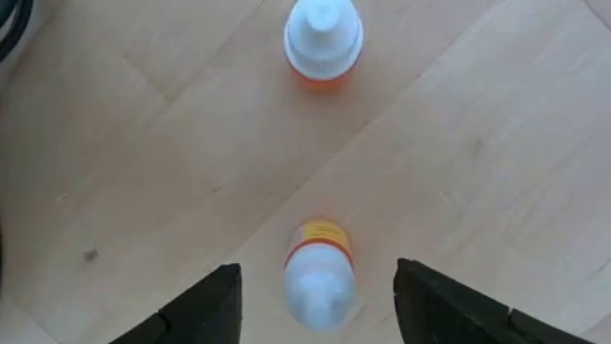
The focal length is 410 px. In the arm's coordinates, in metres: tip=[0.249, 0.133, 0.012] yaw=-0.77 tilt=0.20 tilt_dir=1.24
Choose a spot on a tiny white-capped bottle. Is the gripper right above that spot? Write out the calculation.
Tiny white-capped bottle: pixel (320, 280)
Where the gripper would land: (315, 271)
Gap right in the picture: about 0.001 m
Gap up in the picture: about 0.002 m
Picture right, in the arm's axes = (cos(yaw), sin(yaw)) = (cos(-0.77), sin(-0.77)) = (0.718, -0.696)
Picture up, in the arm's axes = (-sin(yaw), cos(yaw)) = (0.696, 0.718)
Move = gap right * picture right + gap up * picture up = 0.001 * (0.718, -0.696) + 0.002 * (0.696, 0.718) = (0.002, 0.001) m
Goal = tip + move = (0.249, 0.133) + (0.002, 0.001) = (0.251, 0.134) m
Length of the move = sqrt(0.002^2 + 0.001^2) = 0.002 m
Lined up (within 0.02 m)? 0.002 < 0.02, so yes
